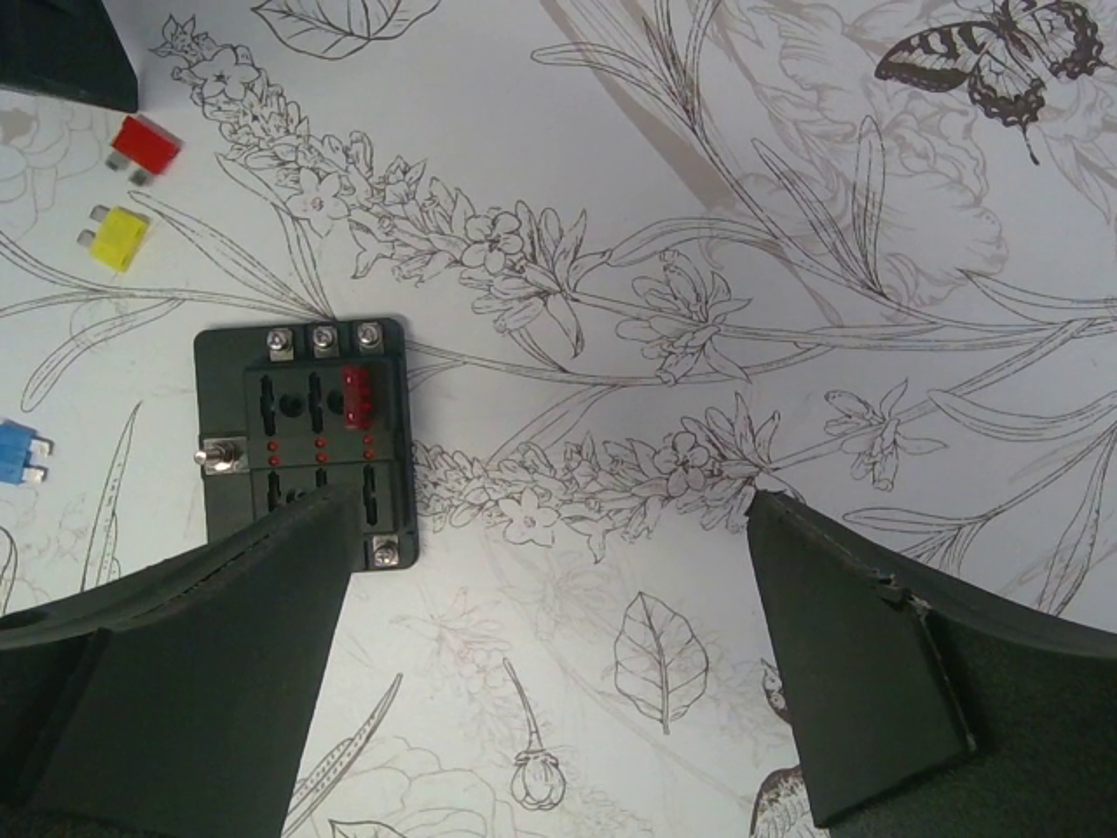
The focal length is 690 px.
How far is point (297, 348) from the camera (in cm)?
22.9
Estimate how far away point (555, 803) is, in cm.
24.0
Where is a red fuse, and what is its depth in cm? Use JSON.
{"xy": [142, 144], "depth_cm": 23.0}
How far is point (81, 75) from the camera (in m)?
0.20
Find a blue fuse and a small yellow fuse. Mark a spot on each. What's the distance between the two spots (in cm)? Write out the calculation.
Blue fuse: at (21, 446), depth ≈ 23.2 cm
Small yellow fuse: at (123, 231), depth ≈ 23.1 cm
Gap across the image ≈ 8.1 cm
Depth gap = 23.2 - 23.1 = 0.1 cm
Total distance = sqrt(gap across the image^2 + depth gap^2) = sqrt(8.1^2 + 0.1^2) = 8.1 cm
